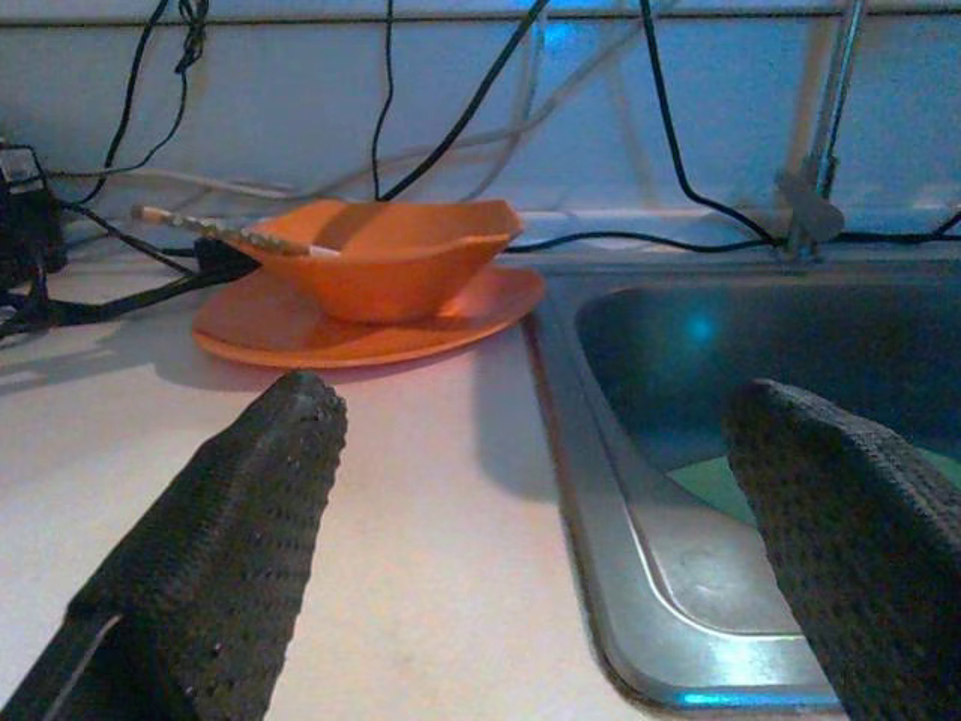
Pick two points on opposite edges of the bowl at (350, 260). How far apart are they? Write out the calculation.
Real size ≈ 13.4 cm
Edge pixels: (257, 260), (488, 262)
Size in pixels = √((488 − 257)² + (262 − 260)²) = 231 px
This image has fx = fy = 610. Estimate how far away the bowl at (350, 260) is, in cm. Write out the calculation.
Depth = focal length × real size / size in pixels = 610 × 13.4 / 231 = 35.4 cm
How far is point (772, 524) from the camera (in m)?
0.09
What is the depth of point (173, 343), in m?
0.39
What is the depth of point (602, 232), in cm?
56.9
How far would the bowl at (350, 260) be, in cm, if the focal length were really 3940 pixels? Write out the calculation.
Depth = focal length × real size / size in pixels = 3940 × 13.4 / 231 = 228.6 cm
